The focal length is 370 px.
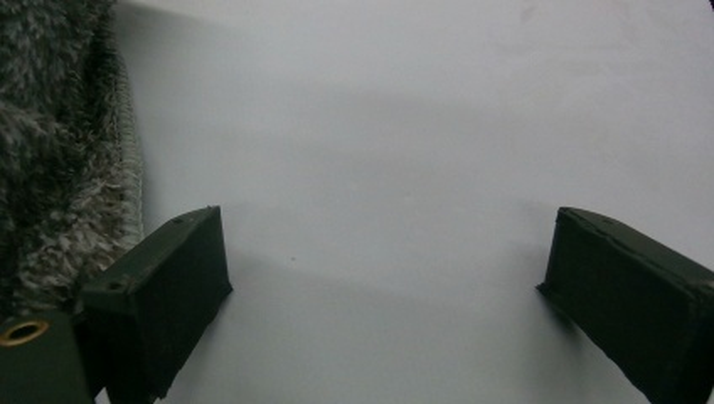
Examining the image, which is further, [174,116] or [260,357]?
[174,116]

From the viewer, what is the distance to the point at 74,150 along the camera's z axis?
0.11 metres

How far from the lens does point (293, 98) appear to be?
0.13m

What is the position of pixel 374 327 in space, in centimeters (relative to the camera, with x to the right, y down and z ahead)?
(0.5, 3.5, 10.1)

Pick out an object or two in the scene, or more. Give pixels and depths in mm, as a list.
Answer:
- cloth (51, 127): 100 mm

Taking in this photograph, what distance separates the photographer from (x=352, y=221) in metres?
0.11

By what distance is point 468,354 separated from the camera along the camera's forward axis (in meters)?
0.10

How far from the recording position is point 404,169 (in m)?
0.12

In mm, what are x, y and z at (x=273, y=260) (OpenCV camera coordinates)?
(-25, 17, 109)

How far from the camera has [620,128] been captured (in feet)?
0.42

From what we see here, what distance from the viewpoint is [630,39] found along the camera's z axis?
14.5 cm

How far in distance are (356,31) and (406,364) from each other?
0.12 metres

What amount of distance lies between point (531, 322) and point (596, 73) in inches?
3.91

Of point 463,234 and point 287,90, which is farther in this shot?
point 287,90

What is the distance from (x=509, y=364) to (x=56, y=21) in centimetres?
16.0

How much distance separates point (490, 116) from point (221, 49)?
0.11 m

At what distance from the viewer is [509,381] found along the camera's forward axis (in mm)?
96

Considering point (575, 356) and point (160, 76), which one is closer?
point (575, 356)
